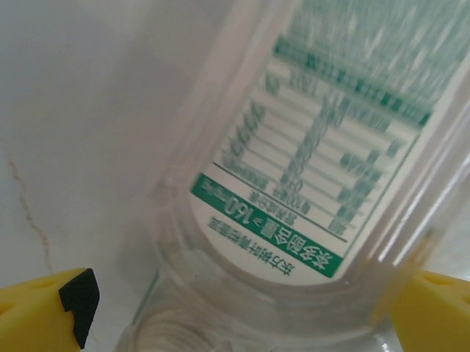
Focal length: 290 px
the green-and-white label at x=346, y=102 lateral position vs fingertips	16 millimetres to the right
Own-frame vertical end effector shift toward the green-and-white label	up
